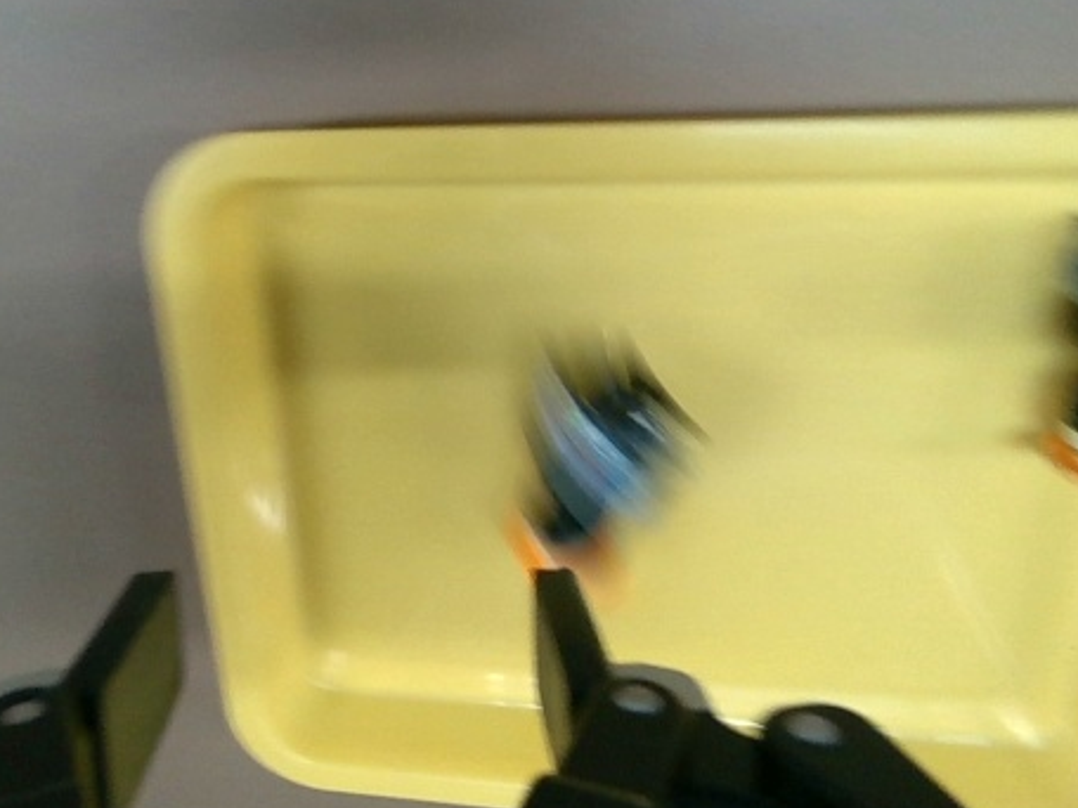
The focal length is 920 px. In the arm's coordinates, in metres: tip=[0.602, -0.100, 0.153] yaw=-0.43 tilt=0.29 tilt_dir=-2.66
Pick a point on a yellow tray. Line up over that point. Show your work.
Yellow tray: at (838, 284)
Where the gripper would land: (459, 297)
Error right in the picture ≈ 0.120 m
Error up in the picture ≈ 0.010 m
Picture right, in the arm's axes = (cos(yaw), sin(yaw)) = (cos(-0.43), sin(-0.43)) = (0.909, -0.417)
Picture up, in the arm's axes = (-sin(yaw), cos(yaw)) = (0.417, 0.909)
Move = error right * picture right + error up * picture up = 0.120 * (0.909, -0.417) + 0.010 * (0.417, 0.909) = (0.113, -0.041) m
Goal = tip + move = (0.602, -0.100) + (0.113, -0.041) = (0.715, -0.141) m
Length of the move = sqrt(0.113^2 + (-0.041)^2) = 0.120 m
Lined up before moving (within 0.02 m)? 0.120 >= 0.02, so no
